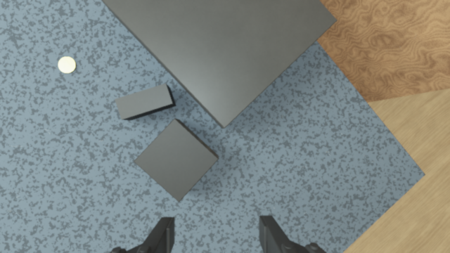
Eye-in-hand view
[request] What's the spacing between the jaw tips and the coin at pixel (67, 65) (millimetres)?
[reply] approx 258 millimetres
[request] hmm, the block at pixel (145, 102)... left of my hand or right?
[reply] That's left.
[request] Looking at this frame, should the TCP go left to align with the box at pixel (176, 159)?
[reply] yep
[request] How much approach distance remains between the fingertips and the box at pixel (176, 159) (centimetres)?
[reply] Estimated 6.3 centimetres.
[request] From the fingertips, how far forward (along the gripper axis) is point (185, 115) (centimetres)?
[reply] Still 9.7 centimetres.
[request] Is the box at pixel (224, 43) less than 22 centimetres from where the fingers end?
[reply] yep
